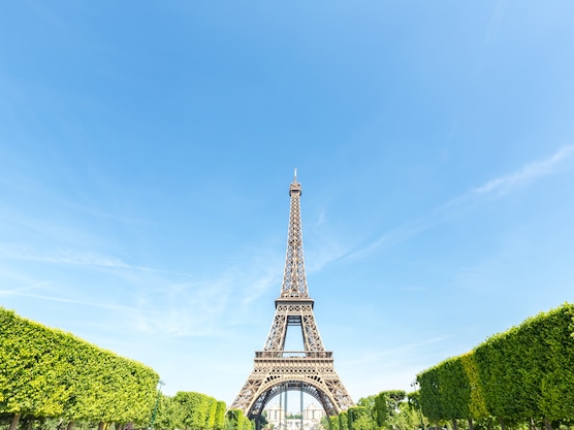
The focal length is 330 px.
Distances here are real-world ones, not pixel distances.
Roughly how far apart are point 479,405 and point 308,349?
24814 mm

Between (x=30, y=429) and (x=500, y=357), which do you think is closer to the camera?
(x=500, y=357)

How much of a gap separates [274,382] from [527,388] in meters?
28.5

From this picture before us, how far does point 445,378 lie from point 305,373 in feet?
65.8

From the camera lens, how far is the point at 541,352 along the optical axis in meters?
12.8

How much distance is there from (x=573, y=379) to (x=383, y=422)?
23.7 meters

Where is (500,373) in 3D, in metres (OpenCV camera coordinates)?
(9.84, 7.37, 15.06)

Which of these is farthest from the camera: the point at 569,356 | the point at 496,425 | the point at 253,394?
the point at 253,394

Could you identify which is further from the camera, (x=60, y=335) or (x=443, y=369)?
(x=443, y=369)

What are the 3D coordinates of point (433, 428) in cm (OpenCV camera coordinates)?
(1515, 2219, 3393)

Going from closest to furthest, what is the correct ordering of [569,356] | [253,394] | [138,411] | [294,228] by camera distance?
[569,356] < [138,411] < [253,394] < [294,228]

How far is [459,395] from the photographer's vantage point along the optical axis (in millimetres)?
18905

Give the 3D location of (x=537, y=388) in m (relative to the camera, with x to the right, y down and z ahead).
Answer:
(9.85, 6.84, 12.81)

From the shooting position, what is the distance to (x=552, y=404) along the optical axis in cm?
1188

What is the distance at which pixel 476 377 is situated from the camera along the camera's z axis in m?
17.2

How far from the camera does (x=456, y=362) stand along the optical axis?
761 inches

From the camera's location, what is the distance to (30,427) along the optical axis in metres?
24.2

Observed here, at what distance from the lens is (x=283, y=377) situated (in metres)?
37.1

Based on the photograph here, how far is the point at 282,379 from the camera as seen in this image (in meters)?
37.0

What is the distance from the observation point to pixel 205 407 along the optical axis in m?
29.7

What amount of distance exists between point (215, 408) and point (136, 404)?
14.7 m

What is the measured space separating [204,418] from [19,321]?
833 inches

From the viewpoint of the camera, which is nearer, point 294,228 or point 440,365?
point 440,365
